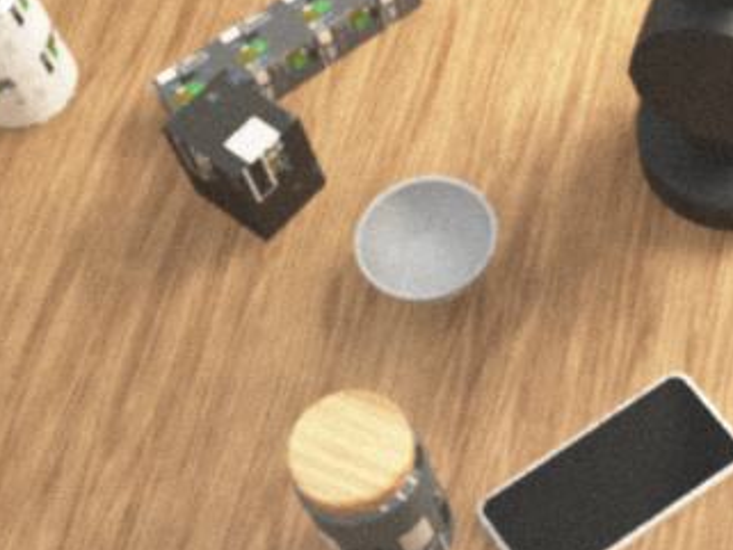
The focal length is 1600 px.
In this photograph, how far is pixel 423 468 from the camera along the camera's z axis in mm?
838

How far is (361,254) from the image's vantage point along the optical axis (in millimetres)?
999

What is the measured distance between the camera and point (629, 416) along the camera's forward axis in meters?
0.932

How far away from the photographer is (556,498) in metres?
0.915

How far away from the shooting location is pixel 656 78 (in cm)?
89.7

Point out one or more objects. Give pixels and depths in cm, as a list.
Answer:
- phone [610, 484]: 91.2 cm
- jar [371, 489]: 81.2 cm
- box [245, 154]: 100.4 cm

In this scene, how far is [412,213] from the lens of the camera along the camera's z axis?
1029mm

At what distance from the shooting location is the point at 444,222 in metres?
1.029

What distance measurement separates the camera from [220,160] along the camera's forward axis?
1005 mm
